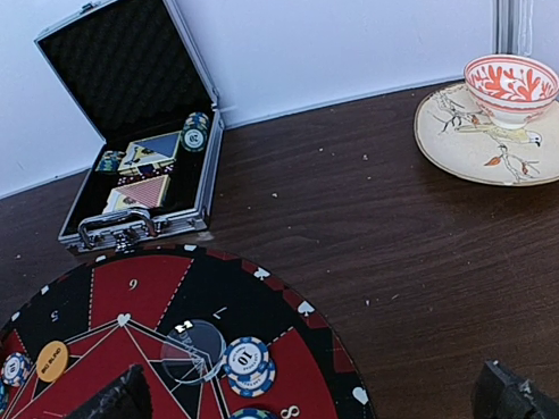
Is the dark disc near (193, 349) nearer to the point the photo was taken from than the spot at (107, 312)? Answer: yes
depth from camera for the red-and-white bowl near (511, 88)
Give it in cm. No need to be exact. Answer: 40
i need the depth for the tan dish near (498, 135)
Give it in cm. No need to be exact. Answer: 38
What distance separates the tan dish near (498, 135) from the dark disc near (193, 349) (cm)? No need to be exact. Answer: 39
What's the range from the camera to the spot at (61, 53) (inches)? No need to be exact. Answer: 18
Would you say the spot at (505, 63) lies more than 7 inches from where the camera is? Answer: yes
